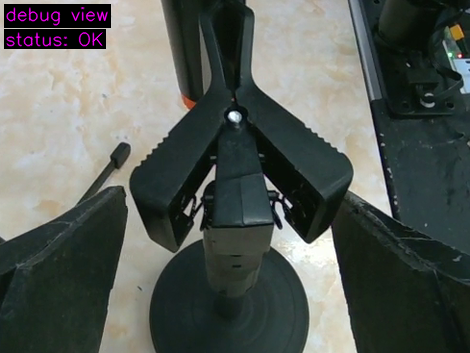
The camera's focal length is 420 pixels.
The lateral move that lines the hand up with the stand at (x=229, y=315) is 0.1 inches to the right.
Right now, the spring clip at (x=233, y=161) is 2.0 inches from the gripper tips.
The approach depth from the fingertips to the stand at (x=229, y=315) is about 0.4 inches.
